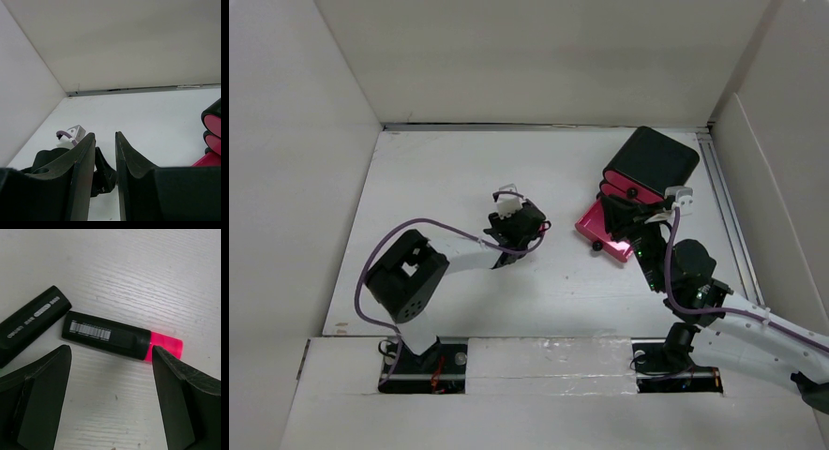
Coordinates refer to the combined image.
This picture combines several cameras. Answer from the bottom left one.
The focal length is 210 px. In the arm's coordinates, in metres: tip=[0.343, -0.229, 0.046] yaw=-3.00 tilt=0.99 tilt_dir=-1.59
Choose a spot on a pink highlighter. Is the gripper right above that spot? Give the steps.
Pink highlighter: at (112, 337)
Going straight down, the gripper lands at: (105, 348)
Gap right in the picture: about 0.005 m
Gap up in the picture: about 0.009 m
Picture right, in the arm's axes = (cos(yaw), sin(yaw)) = (cos(-3.00), sin(-3.00)) = (-0.990, -0.141)
Picture up, in the arm's axes = (-sin(yaw), cos(yaw)) = (0.141, -0.990)
Move = gap right * picture right + gap up * picture up = 0.005 * (-0.990, -0.141) + 0.009 * (0.141, -0.990) = (-0.004, -0.010) m
Target = tip + move = (0.343, -0.229) + (-0.004, -0.010) = (0.339, -0.239) m
Length of the move = sqrt((-0.004)^2 + (-0.010)^2) = 0.011 m
Lined up (within 0.02 m)? 0.011 < 0.02, so yes
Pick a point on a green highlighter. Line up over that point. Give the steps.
Green highlighter: at (7, 340)
Going straight down, the gripper lands at: (105, 348)
Gap right in the picture: about -0.075 m
Gap up in the picture: about 0.008 m
Picture right, in the arm's axes = (cos(yaw), sin(yaw)) = (cos(-3.00), sin(-3.00)) = (-0.990, -0.141)
Picture up, in the arm's axes = (-sin(yaw), cos(yaw)) = (0.141, -0.990)
Move = gap right * picture right + gap up * picture up = -0.075 * (-0.990, -0.141) + 0.008 * (0.141, -0.990) = (0.075, 0.003) m
Target = tip + move = (0.343, -0.229) + (0.075, 0.003) = (0.418, -0.226) m
Length of the move = sqrt(0.075^2 + 0.003^2) = 0.075 m
Already lined up (within 0.02 m)? 0.075 >= 0.02, so no
